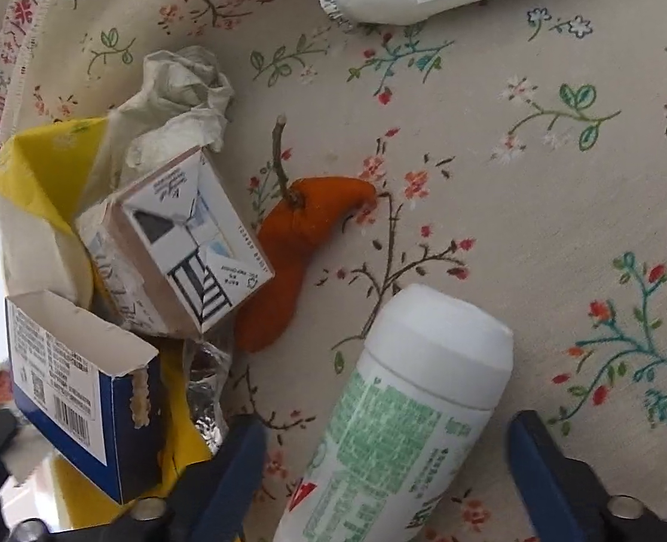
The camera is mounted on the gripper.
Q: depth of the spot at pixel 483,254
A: 11.8cm
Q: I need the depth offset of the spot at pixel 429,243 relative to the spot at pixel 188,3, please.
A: -5.5cm
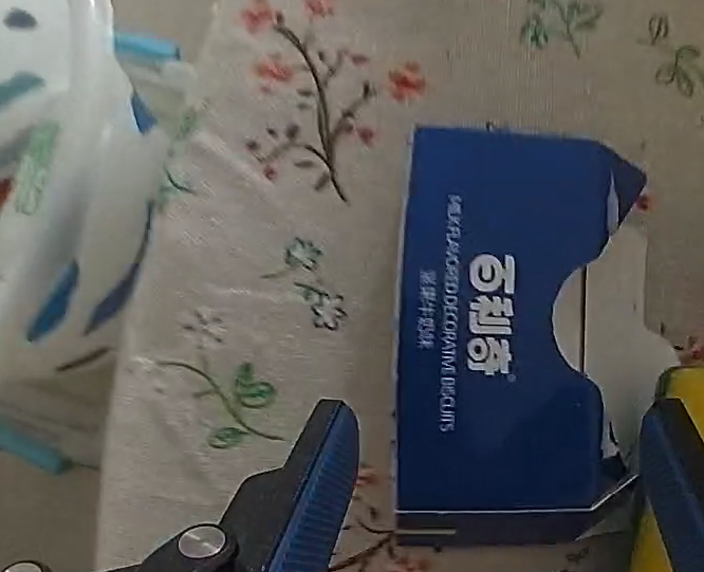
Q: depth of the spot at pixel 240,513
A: 9.3cm
